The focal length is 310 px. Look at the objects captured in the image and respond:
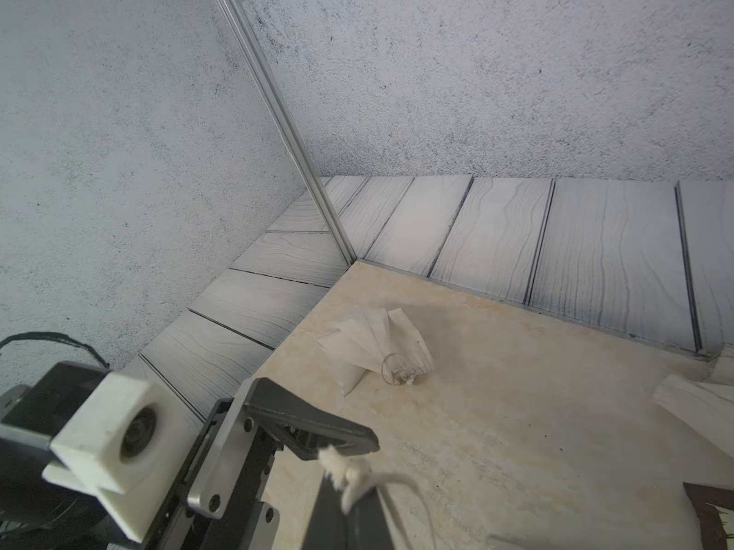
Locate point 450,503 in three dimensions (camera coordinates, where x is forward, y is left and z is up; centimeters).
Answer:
(42.7, -11.6, -30.0)

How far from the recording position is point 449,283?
70.9cm

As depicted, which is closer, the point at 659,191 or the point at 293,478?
the point at 659,191

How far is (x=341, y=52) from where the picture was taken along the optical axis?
0.55 metres

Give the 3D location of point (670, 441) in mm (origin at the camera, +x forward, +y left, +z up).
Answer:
(403, -373, -192)

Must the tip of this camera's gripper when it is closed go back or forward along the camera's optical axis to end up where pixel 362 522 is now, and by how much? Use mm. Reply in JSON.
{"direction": "back", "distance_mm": 26}

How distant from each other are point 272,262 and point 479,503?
0.61 metres

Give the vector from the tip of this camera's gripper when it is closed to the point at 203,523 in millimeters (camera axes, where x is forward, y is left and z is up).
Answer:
(48, 74, -59)

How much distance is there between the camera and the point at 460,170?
55.2 centimetres

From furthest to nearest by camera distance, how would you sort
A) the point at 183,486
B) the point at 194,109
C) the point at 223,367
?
the point at 223,367 > the point at 194,109 > the point at 183,486

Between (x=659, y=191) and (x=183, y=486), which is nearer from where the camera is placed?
(x=183, y=486)

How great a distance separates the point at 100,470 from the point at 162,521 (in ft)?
0.19

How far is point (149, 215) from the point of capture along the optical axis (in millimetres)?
576

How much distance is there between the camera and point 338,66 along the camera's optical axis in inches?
22.55

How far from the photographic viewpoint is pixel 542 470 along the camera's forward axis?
16.60 inches

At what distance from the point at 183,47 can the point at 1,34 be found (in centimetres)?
24.5

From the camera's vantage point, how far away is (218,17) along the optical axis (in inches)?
23.63

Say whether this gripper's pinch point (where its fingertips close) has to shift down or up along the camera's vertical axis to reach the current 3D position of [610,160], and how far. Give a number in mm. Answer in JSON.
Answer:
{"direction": "up", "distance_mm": 188}

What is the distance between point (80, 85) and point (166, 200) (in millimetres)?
197

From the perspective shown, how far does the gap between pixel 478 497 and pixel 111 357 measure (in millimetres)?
694

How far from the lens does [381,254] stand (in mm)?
831

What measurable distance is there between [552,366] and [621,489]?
0.16 m

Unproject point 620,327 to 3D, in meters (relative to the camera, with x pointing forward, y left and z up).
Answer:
(0.512, -0.393, -0.077)

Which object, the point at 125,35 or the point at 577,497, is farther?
the point at 125,35

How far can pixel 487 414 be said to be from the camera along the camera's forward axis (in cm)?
49.3

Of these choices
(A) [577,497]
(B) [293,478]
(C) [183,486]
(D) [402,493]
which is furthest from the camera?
(B) [293,478]

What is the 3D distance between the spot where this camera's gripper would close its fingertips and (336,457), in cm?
0.4
